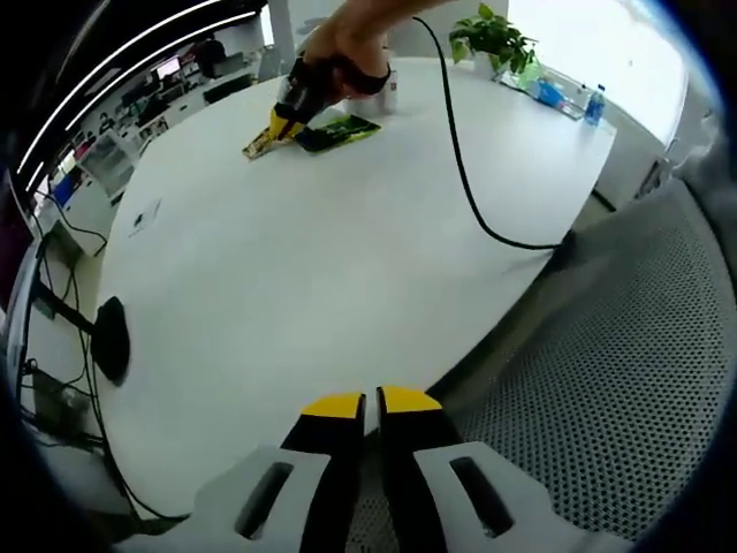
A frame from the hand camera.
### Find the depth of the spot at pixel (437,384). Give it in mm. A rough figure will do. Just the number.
140

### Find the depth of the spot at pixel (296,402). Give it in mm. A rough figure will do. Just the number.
134

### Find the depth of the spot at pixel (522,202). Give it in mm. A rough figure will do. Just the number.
228

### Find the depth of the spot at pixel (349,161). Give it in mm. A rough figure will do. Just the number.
268

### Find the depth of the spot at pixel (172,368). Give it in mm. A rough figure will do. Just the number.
140

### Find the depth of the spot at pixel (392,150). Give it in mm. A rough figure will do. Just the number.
281

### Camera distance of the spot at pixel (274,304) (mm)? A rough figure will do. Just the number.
171

